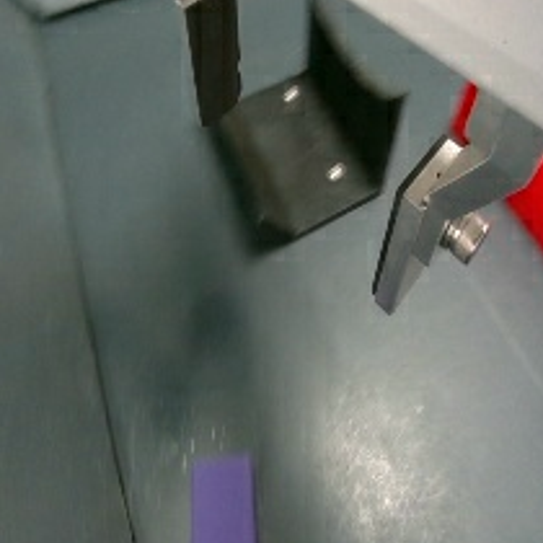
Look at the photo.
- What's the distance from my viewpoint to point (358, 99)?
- approx. 29.6 cm
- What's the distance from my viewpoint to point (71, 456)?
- approx. 21.3 cm
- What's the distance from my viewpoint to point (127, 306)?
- approx. 27.8 cm
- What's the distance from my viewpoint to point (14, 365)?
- approx. 21.7 cm
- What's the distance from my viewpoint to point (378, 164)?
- approx. 29.5 cm
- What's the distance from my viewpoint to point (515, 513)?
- approx. 22.3 cm
